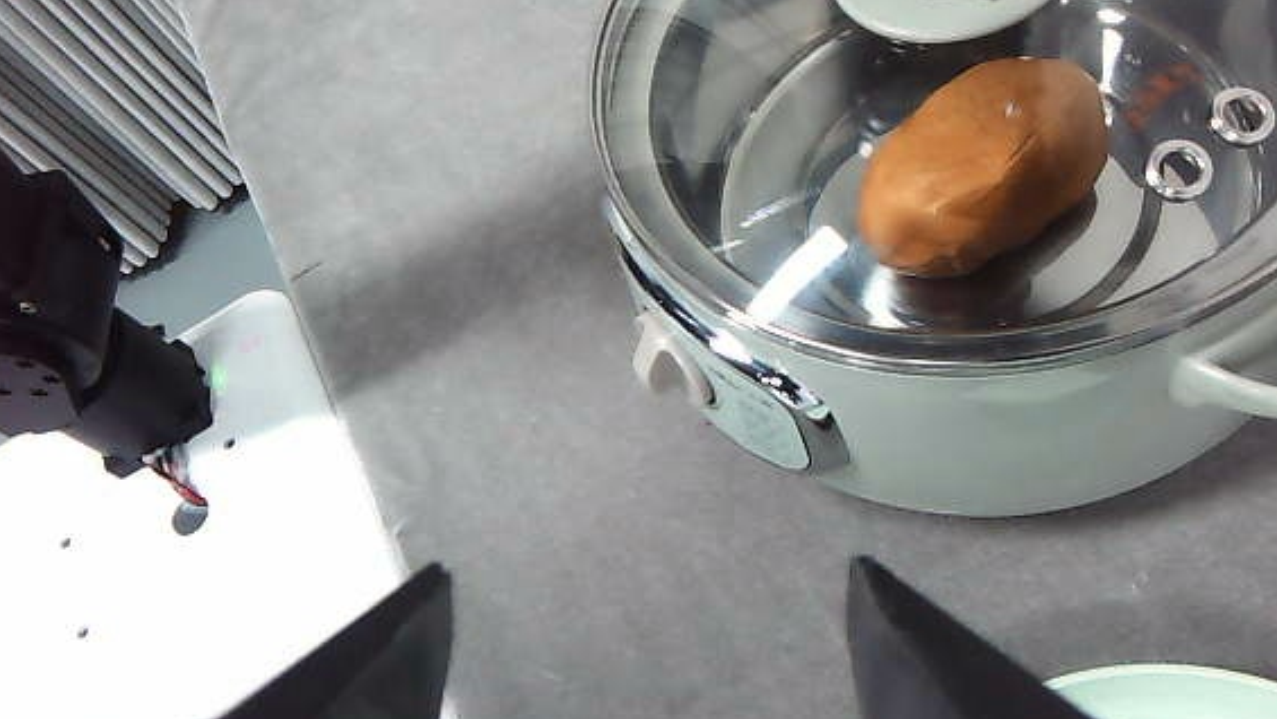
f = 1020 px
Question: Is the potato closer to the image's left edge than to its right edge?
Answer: no

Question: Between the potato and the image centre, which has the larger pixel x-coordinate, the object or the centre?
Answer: the object

